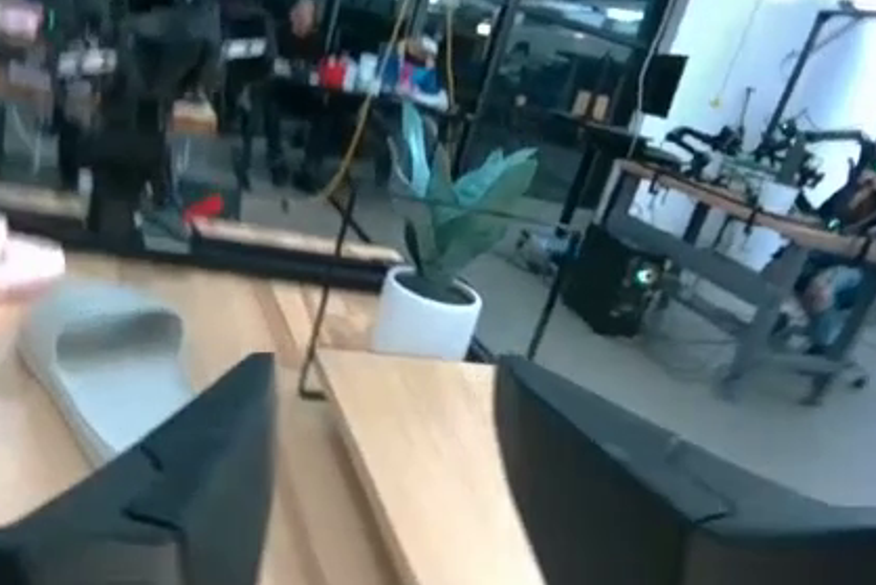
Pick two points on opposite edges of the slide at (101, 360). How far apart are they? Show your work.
Real span ≈ 10.3 cm
Edge pixels: (51, 395), (174, 312)
Span in the image = √((174 − 51)² + (395 − 312)²) = 148 px
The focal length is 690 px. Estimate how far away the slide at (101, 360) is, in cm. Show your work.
Depth = focal length × real span ÷ span in the image = 690 × 10.3 ÷ 148 = 48.0 cm
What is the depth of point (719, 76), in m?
4.376
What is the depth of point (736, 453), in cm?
268.4
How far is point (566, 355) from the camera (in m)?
3.246
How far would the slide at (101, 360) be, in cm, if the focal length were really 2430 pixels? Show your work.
Depth = focal length × real span ÷ span in the image = 2430 × 10.3 ÷ 148 = 169.1 cm
